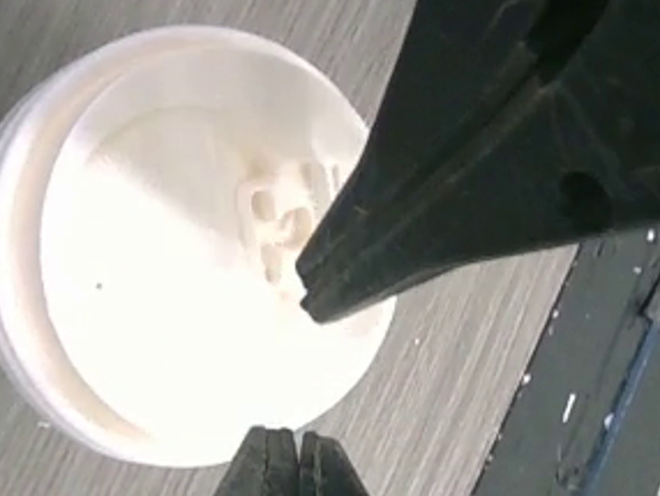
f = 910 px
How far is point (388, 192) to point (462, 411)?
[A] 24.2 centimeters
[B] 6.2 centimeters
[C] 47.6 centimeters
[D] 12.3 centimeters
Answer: [A]
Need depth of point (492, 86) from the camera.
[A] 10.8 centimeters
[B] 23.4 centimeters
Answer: [A]
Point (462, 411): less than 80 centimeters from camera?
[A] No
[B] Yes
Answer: [B]
